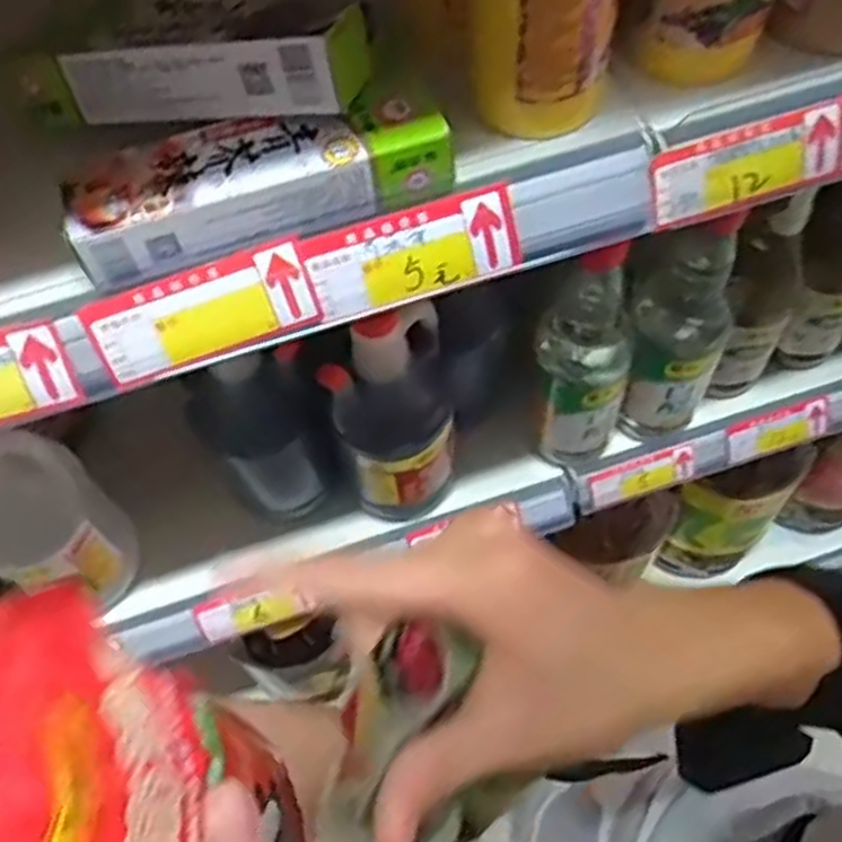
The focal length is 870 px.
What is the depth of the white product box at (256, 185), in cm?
34.0
